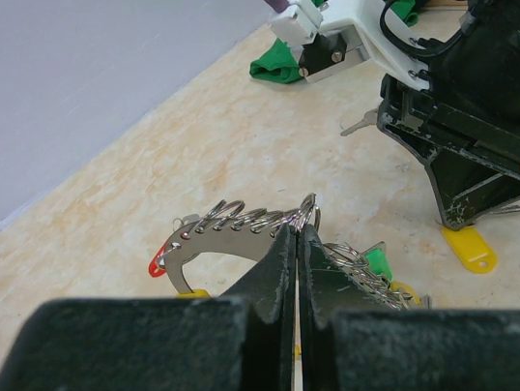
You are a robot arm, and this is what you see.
### If a hand at the photo's centre reaches for the red tag at (153, 271), does it go left or right?
A: right B: left
B

### Rotate the picture 90 degrees clockwise: which edge, bottom or top, is the yellow tag at (467, 242) now closer to?
A: bottom B: top
A

### Rotate the picture 90 degrees clockwise. Does the red tag at (153, 271) end up below or above the yellow tag at (467, 242)?
A: below B: above
B

